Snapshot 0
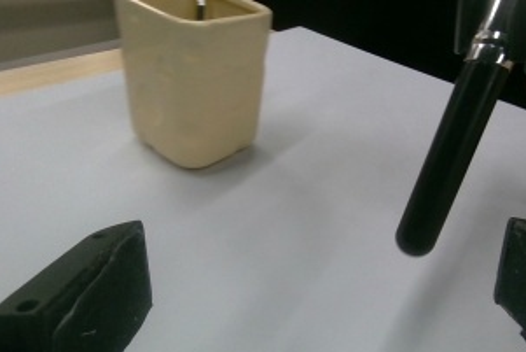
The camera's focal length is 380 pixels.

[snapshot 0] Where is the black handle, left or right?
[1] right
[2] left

1

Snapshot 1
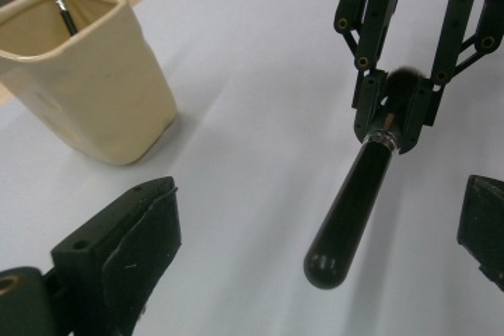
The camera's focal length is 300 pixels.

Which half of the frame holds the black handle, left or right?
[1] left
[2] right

2

